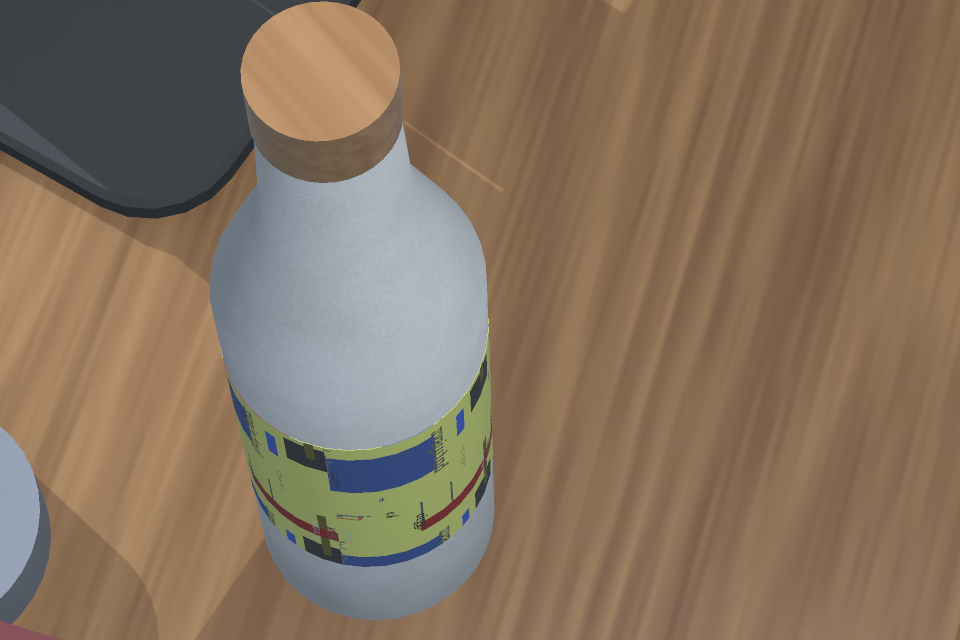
Which one is more in the foreground, the bottle at <354, 329> or point <66, 102>? Tell me briefly.

The bottle at <354, 329> is closer to the camera.

Between point <366, 121> and point <899, 298>, which is nearer the lens? Tell me briefly.

Going with point <366, 121>.

Quick one: depth of point <73, 28>? Tell me briefly.

It's about 32.5 inches away.

how far away is point <259, 43> from the camera in this shot
Tell me briefly.

I'd say 22.4 inches.

